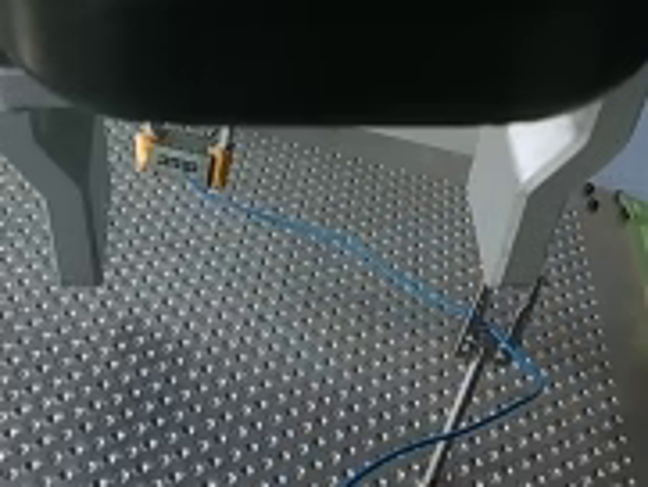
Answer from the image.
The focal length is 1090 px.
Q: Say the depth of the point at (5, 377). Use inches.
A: 26.1 inches
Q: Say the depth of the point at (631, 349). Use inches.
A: 33.6 inches
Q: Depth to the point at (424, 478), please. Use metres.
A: 0.676 metres
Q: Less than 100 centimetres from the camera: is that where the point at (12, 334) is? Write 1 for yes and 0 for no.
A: 1
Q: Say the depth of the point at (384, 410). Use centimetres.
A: 72.6 centimetres
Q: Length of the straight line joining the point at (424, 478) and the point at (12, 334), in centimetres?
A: 27.6 centimetres
